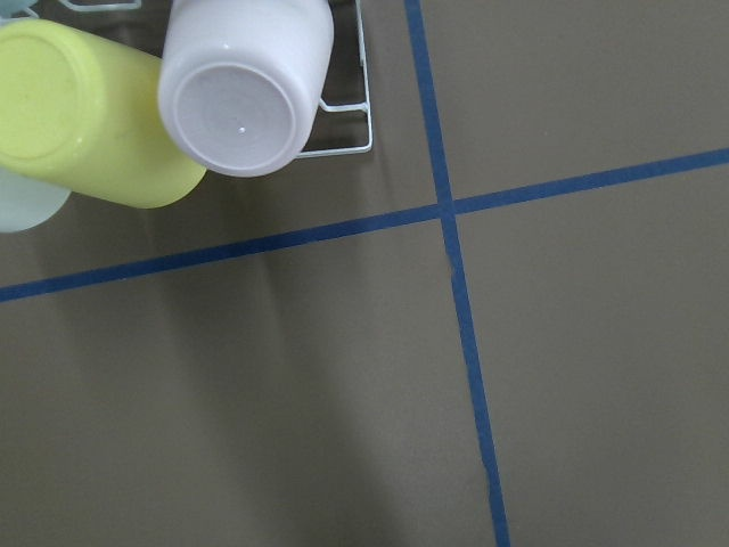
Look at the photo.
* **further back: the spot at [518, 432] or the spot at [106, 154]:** spot at [518, 432]
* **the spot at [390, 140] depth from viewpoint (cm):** 34.6
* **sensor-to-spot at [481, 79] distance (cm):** 34.2
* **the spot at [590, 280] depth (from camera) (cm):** 35.5
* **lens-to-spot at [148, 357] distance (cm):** 36.4
